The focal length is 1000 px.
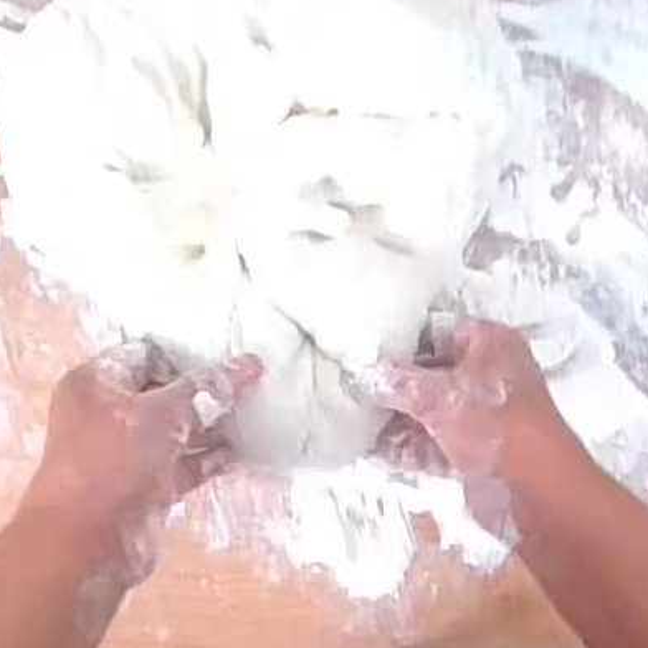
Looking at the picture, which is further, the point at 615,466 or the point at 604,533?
the point at 615,466

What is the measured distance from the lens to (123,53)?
0.466m

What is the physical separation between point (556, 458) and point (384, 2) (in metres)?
0.217

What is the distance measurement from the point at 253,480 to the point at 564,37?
291 millimetres

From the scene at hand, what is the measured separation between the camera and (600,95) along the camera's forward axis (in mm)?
556

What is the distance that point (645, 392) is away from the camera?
0.545 meters

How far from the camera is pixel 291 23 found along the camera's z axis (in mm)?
460

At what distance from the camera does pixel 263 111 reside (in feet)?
1.576

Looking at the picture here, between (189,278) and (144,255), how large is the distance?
0.024 metres

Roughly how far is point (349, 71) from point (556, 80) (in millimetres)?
143

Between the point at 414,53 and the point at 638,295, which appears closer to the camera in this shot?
the point at 414,53

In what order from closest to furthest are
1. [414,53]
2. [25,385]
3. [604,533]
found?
[604,533]
[414,53]
[25,385]

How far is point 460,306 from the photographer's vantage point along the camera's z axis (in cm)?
53.4

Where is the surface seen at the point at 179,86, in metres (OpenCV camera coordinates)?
(-0.066, -0.108, 0.480)

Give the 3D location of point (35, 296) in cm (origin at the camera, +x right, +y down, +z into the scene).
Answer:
(-14.6, -1.3, 52.2)

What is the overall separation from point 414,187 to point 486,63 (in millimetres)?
64

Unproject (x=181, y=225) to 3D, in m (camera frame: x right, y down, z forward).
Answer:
(-0.068, -0.046, 0.493)

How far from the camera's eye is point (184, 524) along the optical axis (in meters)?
0.520

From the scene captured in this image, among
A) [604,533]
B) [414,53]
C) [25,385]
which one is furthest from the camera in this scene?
[25,385]

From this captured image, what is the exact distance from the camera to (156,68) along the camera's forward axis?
0.470 meters

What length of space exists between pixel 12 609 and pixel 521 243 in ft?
1.052

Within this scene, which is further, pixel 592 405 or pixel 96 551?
pixel 592 405

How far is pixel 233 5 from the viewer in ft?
1.517
